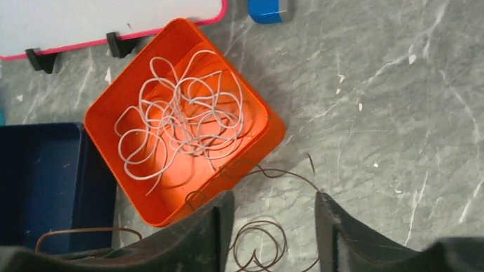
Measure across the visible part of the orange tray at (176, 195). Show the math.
Physical size ≈ 19.4 cm
Edge pixels: (122, 71), (229, 188)
Apparent size = √((229 - 122)² + (188 - 71)²) = 159 px
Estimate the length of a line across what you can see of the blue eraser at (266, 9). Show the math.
Physical size ≈ 5.4 cm
Edge pixels: (247, 9), (291, 9)
Apparent size = 291 - 247 = 44 px
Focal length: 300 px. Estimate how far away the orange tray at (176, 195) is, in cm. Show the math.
Depth = focal length · physical size / apparent size = 300 · 19.4 / 159 = 36.6 cm
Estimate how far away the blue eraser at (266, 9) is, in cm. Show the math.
Depth = focal length · physical size / apparent size = 300 · 5.4 / 44 = 36.8 cm
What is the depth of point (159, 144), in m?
0.40
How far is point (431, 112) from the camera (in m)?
0.32
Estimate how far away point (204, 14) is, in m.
0.36
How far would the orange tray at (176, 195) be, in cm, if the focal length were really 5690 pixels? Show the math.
Depth = focal length · physical size / apparent size = 5690 · 19.4 / 159 = 694.3 cm
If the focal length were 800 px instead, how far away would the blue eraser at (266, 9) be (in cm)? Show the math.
Depth = focal length · physical size / apparent size = 800 · 5.4 / 44 = 98.2 cm
